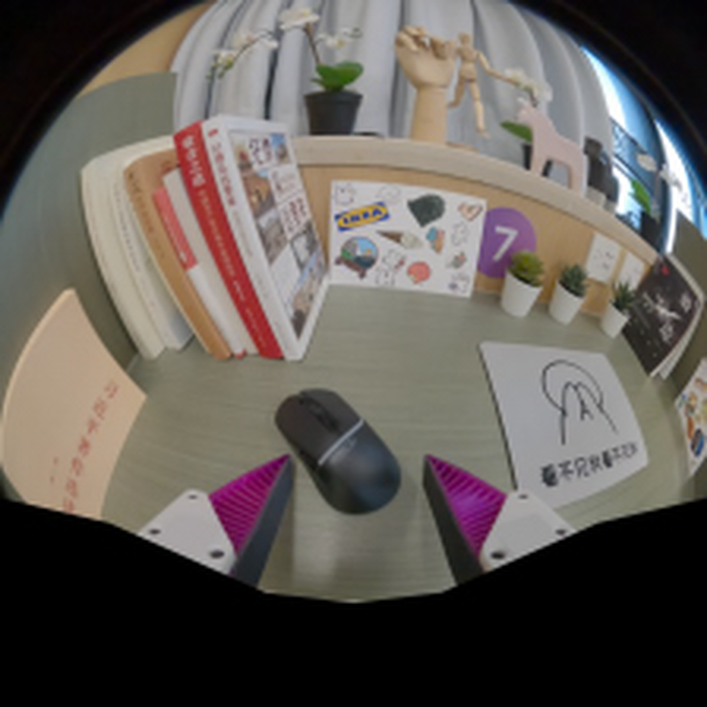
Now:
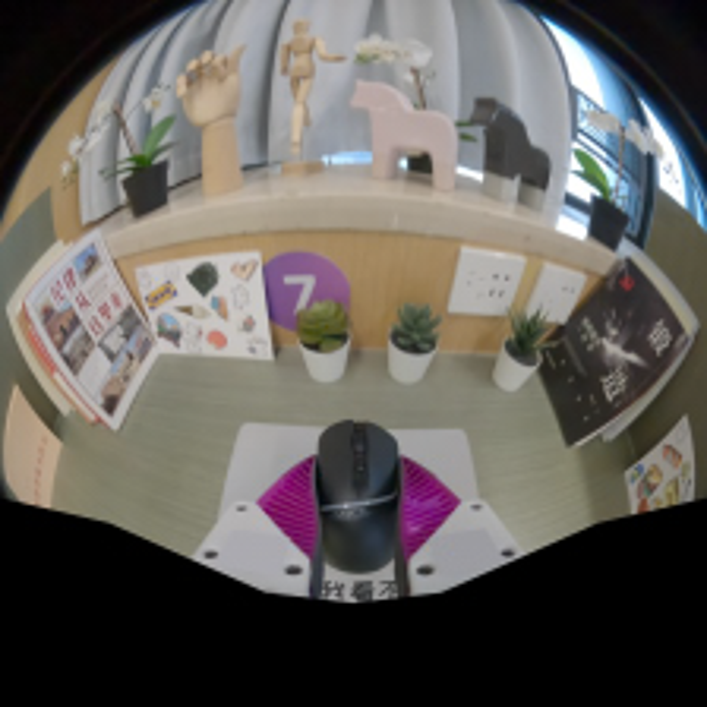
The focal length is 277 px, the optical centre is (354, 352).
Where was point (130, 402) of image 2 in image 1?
[313, 327]
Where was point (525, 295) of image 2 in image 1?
[617, 271]
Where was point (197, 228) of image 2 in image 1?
[436, 163]
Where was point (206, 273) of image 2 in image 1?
[432, 204]
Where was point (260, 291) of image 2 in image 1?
[478, 233]
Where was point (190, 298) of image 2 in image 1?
[404, 225]
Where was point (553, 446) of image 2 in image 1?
[640, 373]
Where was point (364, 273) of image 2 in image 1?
[546, 236]
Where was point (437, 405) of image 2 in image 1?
[584, 339]
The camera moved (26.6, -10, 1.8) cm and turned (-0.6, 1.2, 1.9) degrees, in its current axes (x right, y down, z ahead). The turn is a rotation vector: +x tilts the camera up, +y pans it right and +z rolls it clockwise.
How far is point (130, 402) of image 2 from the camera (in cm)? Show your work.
Same point in image 1: (313, 327)
Lens distortion: too large to triangulate
Depth ~ 29.1 cm
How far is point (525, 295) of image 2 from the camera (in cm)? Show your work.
Same point in image 1: (617, 271)
Lens distortion: too large to triangulate
Depth ~ 29.9 cm
